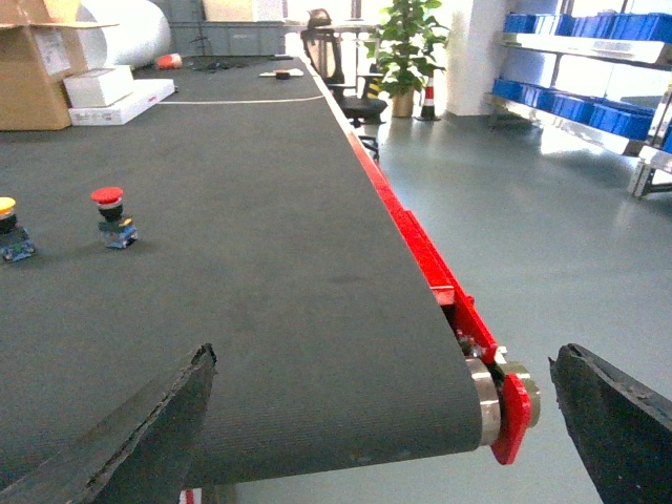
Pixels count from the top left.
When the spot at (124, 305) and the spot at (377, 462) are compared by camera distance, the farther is the spot at (124, 305).
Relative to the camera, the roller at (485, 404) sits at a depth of thirty-nine centimetres.
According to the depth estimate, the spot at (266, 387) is thirty-eight centimetres from the camera.
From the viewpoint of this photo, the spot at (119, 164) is ninety-one centimetres away.
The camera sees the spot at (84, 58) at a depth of one hundred twenty-five centimetres.
